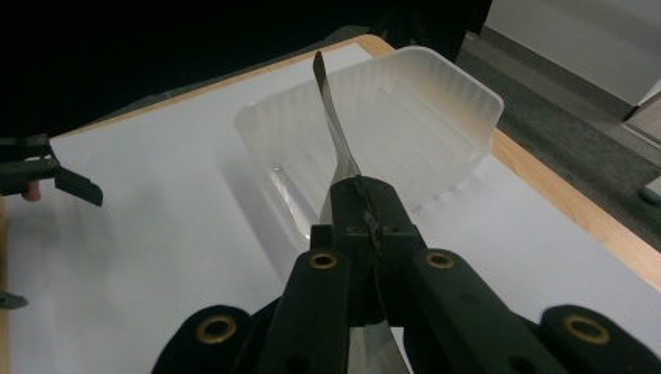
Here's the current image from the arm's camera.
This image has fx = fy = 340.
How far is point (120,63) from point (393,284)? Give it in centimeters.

Around 136.8 cm

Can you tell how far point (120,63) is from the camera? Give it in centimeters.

Around 114.8 cm

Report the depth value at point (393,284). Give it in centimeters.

Around 8.1 cm

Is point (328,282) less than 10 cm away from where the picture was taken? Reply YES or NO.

YES

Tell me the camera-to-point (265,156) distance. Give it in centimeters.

Around 35.3 cm

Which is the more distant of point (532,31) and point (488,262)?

Point (532,31)

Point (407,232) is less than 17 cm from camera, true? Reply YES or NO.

YES

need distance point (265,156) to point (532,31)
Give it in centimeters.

Around 157.9 cm

